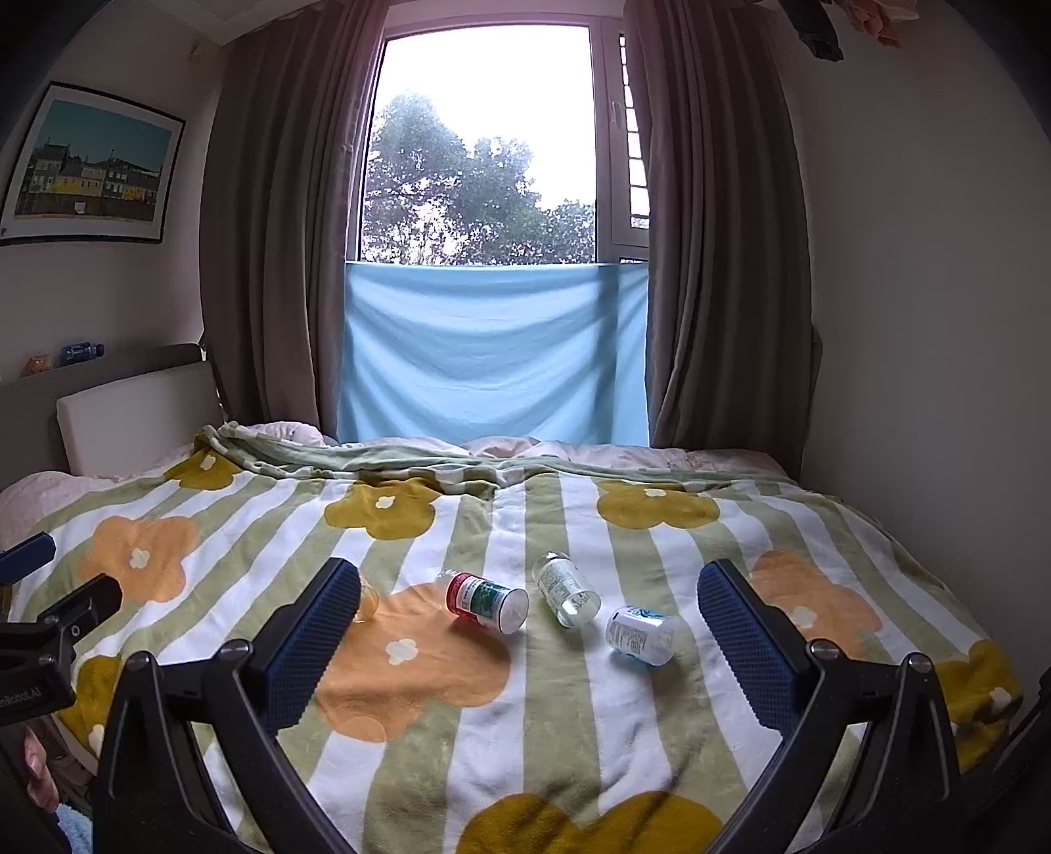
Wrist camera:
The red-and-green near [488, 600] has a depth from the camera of 0.471 meters.
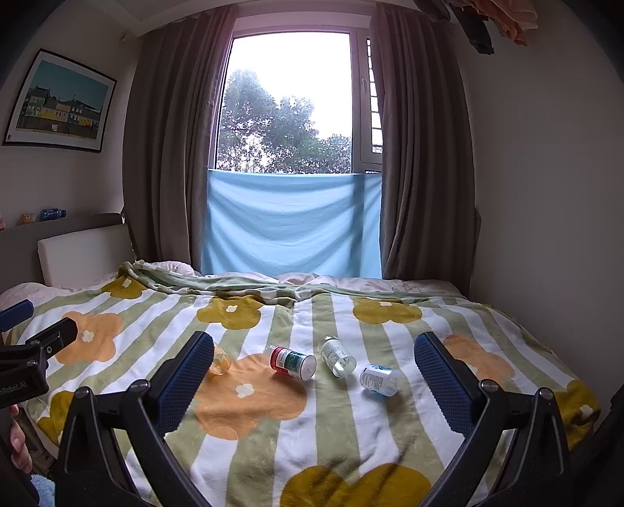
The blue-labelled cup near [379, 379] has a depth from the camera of 0.441 meters.
